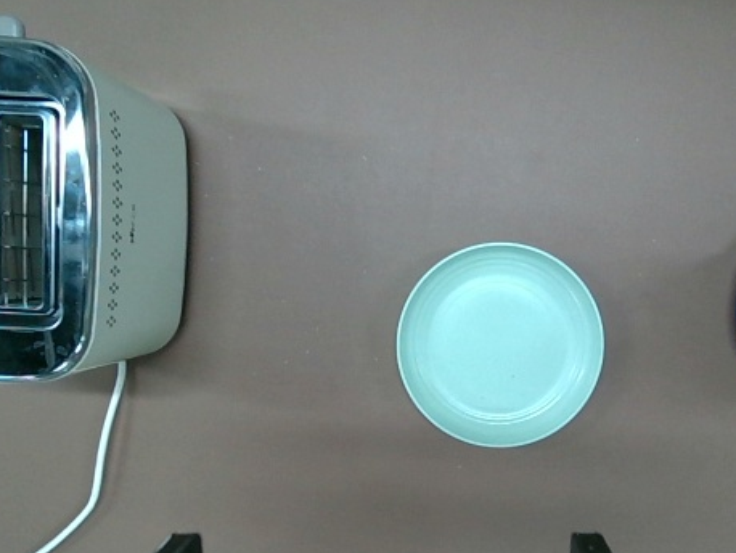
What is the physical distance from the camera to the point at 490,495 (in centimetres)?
61.5

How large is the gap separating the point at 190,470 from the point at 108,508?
99mm

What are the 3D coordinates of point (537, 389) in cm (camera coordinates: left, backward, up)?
(-16.9, -60.1, -11.3)

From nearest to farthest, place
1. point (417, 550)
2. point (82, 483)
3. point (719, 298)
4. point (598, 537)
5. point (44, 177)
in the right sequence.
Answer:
point (598, 537) → point (44, 177) → point (719, 298) → point (417, 550) → point (82, 483)

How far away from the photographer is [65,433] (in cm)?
67.2

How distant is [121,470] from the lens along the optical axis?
665 millimetres

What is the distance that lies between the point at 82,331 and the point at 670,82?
565 millimetres

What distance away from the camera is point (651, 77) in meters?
0.591

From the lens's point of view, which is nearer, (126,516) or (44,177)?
(44,177)

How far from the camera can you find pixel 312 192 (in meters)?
0.636

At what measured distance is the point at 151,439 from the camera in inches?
25.99

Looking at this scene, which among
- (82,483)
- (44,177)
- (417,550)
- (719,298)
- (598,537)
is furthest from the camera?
(82,483)

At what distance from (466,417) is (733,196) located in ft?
1.117

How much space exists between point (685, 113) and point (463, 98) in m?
0.217

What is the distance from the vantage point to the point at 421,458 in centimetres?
62.4

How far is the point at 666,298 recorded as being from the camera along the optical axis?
590 millimetres

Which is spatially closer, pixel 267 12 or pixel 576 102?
pixel 576 102

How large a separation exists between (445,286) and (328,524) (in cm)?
27.5

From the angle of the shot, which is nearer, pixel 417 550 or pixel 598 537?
pixel 598 537

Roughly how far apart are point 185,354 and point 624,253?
455mm

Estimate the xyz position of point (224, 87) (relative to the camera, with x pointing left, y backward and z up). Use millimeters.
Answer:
(141, -646, 187)

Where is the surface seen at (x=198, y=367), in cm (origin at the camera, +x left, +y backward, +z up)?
(17.2, -65.3, -9.4)

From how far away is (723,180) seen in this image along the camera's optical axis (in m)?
0.582
